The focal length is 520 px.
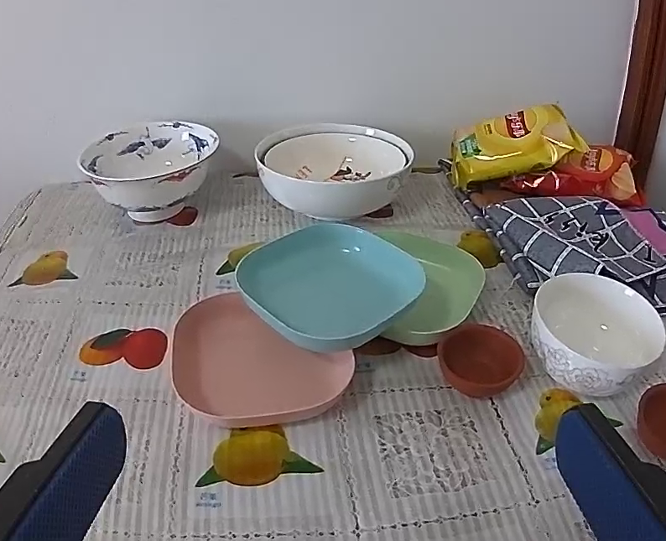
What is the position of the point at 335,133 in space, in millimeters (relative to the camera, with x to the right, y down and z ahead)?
(4, -189, 700)

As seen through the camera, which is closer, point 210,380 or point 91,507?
point 91,507

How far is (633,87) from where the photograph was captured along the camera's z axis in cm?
72.4

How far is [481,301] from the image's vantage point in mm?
496

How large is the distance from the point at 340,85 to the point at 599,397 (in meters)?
0.527

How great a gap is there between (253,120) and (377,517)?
56.2 cm

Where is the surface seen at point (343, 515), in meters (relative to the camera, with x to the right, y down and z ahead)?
(0.006, 0.161, 0.313)

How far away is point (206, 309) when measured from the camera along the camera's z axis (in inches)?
17.51

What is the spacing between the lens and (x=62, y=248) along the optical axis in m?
0.558

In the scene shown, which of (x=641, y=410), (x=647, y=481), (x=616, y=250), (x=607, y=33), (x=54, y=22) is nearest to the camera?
(x=647, y=481)

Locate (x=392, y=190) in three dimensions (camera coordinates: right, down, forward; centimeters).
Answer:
(6.9, -9.1, 58.6)

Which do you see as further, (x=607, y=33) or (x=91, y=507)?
(x=607, y=33)

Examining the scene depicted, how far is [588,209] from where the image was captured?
55.7cm

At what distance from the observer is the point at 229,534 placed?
0.297 m

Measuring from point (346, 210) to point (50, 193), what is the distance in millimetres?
444

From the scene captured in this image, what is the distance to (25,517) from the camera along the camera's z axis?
66mm

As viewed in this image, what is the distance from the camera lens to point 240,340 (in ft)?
1.431

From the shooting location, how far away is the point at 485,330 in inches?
16.49

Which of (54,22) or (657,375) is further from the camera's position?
(54,22)

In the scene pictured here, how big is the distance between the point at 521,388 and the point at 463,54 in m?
0.506

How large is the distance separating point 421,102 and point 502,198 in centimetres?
19.1

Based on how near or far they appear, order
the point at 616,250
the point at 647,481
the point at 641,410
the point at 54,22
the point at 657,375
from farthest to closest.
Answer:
1. the point at 54,22
2. the point at 616,250
3. the point at 657,375
4. the point at 641,410
5. the point at 647,481

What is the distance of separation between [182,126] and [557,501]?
0.619 meters
